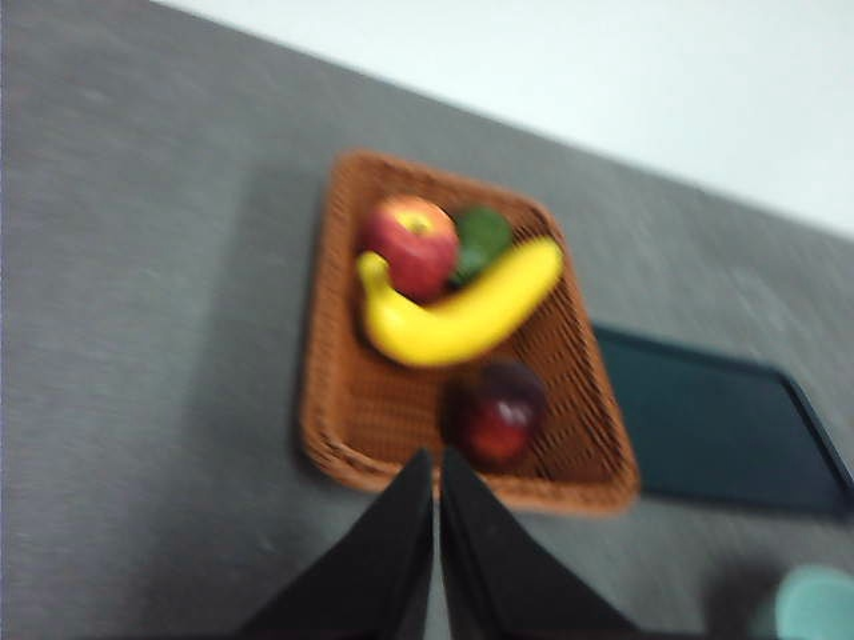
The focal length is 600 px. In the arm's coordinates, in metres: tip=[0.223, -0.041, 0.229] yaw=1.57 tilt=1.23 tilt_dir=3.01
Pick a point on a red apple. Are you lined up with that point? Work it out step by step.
Red apple: pixel (408, 243)
Where the gripper would land if it went straight down: below the picture
Error right in the picture ≈ 0.024 m
Error up in the picture ≈ 0.257 m
Picture right, in the arm's axes = (cos(yaw), sin(yaw)) = (cos(1.57), sin(1.57)) = (0.001, 1.000)
Picture up, in the arm's axes = (-sin(yaw), cos(yaw)) = (-1.000, 0.001)
Move = error right × picture right + error up × picture up = 0.024 × (0.001, 1.000) + 0.257 × (-1.000, 0.001) = (-0.257, 0.024) m
Target = tip + move = (0.223, -0.041) + (-0.257, 0.024) = (-0.034, -0.017) m
Distance to move = √((-0.257)² + 0.024²) = 0.258 m
Lined up (within 0.02 m)? 0.258 ≥ 0.02, so no
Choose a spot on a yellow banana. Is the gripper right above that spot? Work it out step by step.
Yellow banana: pixel (462, 318)
Where the gripper would land if it went straight down: below the picture
Error right in the picture ≈ 0.069 m
Error up in the picture ≈ 0.226 m
Picture right, in the arm's axes = (cos(yaw), sin(yaw)) = (cos(1.57), sin(1.57)) = (0.001, 1.000)
Picture up, in the arm's axes = (-sin(yaw), cos(yaw)) = (-1.000, 0.001)
Move = error right × picture right + error up × picture up = 0.069 × (0.001, 1.000) + 0.226 × (-1.000, 0.001) = (-0.226, 0.069) m
Target = tip + move = (0.223, -0.041) + (-0.226, 0.069) = (-0.003, 0.028) m
Distance to move = √((-0.226)² + 0.069²) = 0.236 m
Lined up (within 0.02 m)? 0.236 ≥ 0.02, so no
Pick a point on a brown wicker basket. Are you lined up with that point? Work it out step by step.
Brown wicker basket: pixel (334, 399)
Where the gripper would land if it went straight down: below the picture
Error right in the picture ≈ -0.005 m
Error up in the picture ≈ 0.136 m
Picture right, in the arm's axes = (cos(yaw), sin(yaw)) = (cos(1.57), sin(1.57)) = (0.001, 1.000)
Picture up, in the arm's axes = (-sin(yaw), cos(yaw)) = (-1.000, 0.001)
Move = error right × picture right + error up × picture up = -0.005 × (0.001, 1.000) + 0.136 × (-1.000, 0.001) = (-0.136, -0.005) m
Target = tip + move = (0.223, -0.041) + (-0.136, -0.005) = (0.087, -0.046) m
Distance to move = √((-0.136)² + (-0.005)²) = 0.136 m
Lined up (within 0.02 m)? 0.136 ≥ 0.02, so no
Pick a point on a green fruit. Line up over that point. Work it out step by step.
Green fruit: pixel (481, 238)
Where the gripper would land if it went straight down: below the picture
Error right in the picture ≈ 0.082 m
Error up in the picture ≈ 0.307 m
Picture right, in the arm's axes = (cos(yaw), sin(yaw)) = (cos(1.57), sin(1.57)) = (0.001, 1.000)
Picture up, in the arm's axes = (-sin(yaw), cos(yaw)) = (-1.000, 0.001)
Move = error right × picture right + error up × picture up = 0.082 × (0.001, 1.000) + 0.307 × (-1.000, 0.001) = (-0.307, 0.082) m
Target = tip + move = (0.223, -0.041) + (-0.307, 0.082) = (-0.084, 0.041) m
Distance to move = √((-0.307)² + 0.082²) = 0.318 m
Lined up before moving (within 0.02 m)? 0.318 ≥ 0.02, so no
